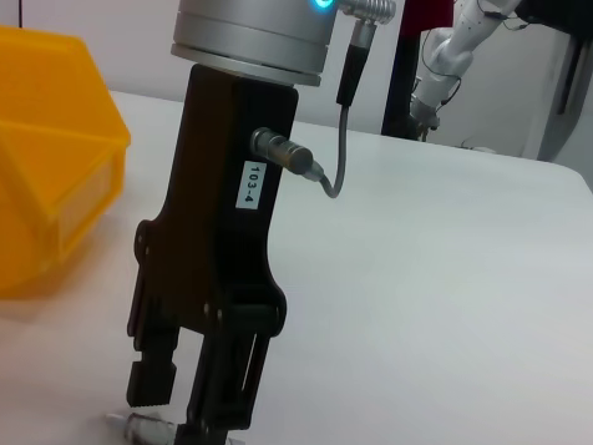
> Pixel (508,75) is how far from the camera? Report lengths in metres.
2.4 m
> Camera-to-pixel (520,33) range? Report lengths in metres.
2.3 m
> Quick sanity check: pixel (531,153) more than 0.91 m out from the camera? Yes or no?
yes
